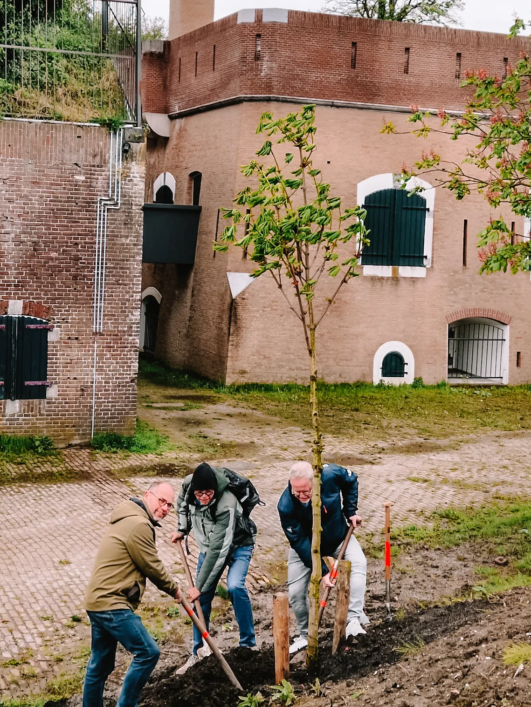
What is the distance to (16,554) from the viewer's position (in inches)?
367

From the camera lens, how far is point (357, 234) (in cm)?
611

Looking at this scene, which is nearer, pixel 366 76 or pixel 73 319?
pixel 73 319

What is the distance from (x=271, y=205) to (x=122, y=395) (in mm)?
8465

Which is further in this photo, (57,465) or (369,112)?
(369,112)

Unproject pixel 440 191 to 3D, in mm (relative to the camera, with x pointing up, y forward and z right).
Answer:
(3897, 20552, 4205)

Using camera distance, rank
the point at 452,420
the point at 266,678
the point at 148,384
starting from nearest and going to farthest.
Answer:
the point at 266,678 → the point at 452,420 → the point at 148,384

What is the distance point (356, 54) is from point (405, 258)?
4912 mm

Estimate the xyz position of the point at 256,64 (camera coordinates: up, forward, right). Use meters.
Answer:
(6.68, 19.65, -0.20)

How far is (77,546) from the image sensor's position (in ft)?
31.6

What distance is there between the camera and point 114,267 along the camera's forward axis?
13776 mm

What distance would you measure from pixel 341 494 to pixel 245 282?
515 inches

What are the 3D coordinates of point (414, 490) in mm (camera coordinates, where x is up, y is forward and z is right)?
(-1939, 12326, 2105)

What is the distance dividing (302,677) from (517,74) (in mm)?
6386

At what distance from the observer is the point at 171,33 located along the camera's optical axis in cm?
2477

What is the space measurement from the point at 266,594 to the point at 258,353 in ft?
38.2

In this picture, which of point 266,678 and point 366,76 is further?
point 366,76

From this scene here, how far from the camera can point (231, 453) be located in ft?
46.2

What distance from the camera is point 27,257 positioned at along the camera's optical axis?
43.4ft

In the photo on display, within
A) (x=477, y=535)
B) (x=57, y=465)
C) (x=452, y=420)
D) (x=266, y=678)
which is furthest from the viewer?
(x=452, y=420)

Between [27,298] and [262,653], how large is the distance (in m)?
8.18

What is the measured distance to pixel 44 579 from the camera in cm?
865

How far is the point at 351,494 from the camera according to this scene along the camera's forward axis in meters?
6.80
